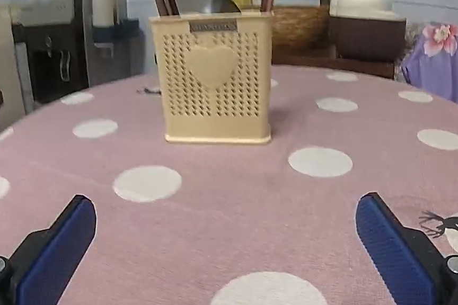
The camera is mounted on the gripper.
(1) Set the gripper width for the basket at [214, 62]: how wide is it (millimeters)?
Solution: 130 millimetres.
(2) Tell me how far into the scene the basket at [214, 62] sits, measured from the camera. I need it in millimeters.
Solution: 365 millimetres.
